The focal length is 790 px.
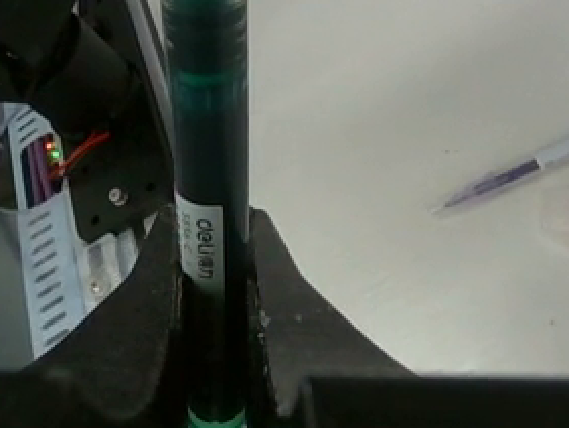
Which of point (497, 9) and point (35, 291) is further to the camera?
point (35, 291)

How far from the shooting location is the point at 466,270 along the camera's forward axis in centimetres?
36.2

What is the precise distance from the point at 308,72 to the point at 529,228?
0.520 feet

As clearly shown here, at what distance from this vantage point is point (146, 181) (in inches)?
18.04

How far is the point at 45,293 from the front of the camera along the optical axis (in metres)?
0.47

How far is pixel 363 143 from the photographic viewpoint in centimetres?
41.5

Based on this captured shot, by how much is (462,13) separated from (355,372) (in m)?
0.37

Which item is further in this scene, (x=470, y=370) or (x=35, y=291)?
(x=35, y=291)

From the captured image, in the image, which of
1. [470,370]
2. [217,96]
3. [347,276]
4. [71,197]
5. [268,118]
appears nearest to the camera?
[217,96]

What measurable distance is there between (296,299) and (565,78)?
31.4 centimetres

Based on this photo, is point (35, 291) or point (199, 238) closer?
point (199, 238)

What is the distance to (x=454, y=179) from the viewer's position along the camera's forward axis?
1.256 feet

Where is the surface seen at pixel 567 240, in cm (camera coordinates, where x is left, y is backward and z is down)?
(-11.9, -34.6, 1.0)

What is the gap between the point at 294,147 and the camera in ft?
1.42

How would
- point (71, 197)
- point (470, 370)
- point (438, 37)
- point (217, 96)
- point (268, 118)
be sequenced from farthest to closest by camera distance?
point (71, 197) → point (268, 118) → point (438, 37) → point (470, 370) → point (217, 96)

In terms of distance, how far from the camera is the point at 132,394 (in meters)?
0.07

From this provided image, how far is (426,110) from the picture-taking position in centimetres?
40.5

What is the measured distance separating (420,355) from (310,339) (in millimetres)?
278

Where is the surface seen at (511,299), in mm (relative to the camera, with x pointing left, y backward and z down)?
(-96, -349, 35)

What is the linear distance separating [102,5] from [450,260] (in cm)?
32.3

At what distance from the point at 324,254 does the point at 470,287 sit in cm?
7.4

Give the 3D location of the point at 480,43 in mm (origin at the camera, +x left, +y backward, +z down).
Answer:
(-101, -406, -87)

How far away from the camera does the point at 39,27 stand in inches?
15.94
